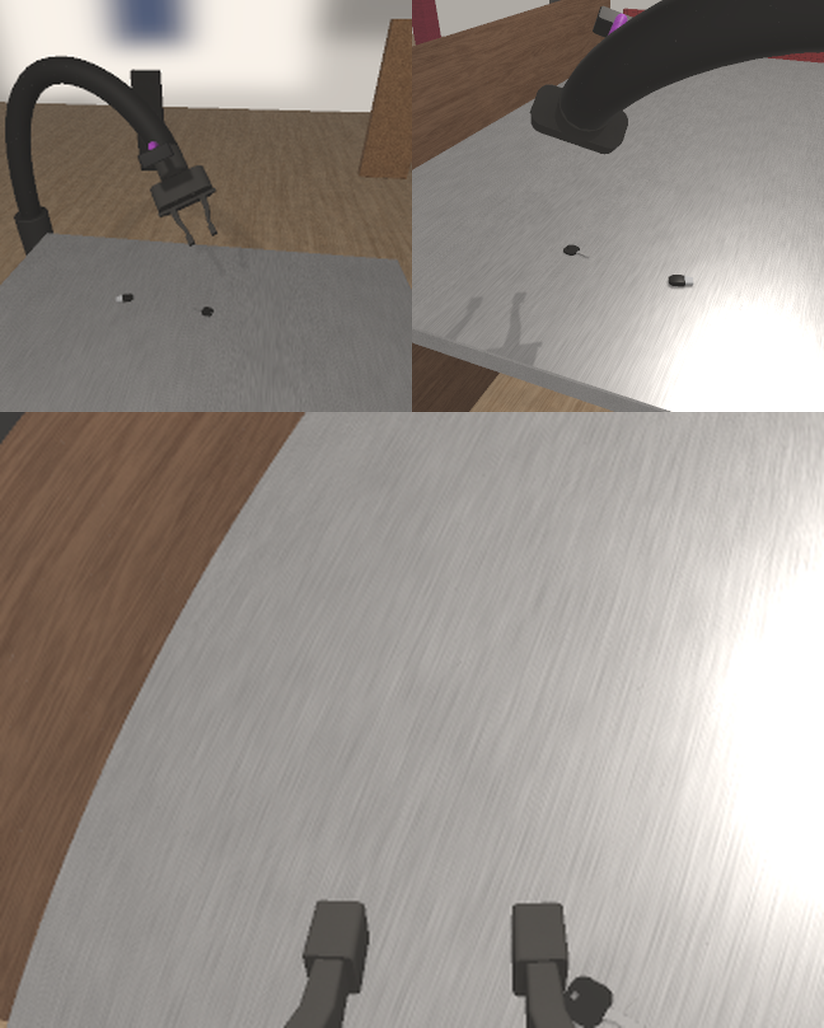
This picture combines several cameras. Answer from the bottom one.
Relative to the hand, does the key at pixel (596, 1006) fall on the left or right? right
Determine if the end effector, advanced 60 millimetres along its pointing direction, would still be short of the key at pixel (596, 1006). yep
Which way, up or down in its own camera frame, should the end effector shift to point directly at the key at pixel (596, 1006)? down
